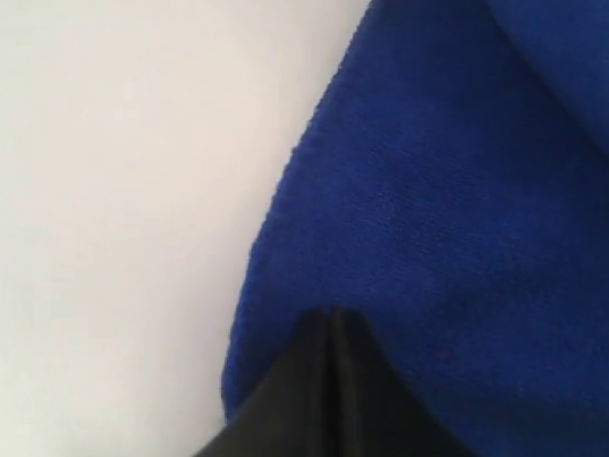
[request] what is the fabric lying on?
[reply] the fabric is lying on a plain, pale surface.
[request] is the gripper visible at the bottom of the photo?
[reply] yes, it's there
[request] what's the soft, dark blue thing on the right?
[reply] it's a piece of cloth, maybe a towel.
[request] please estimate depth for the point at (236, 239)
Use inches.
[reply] 5.4 inches
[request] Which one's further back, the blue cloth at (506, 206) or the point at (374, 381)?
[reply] the blue cloth at (506, 206)
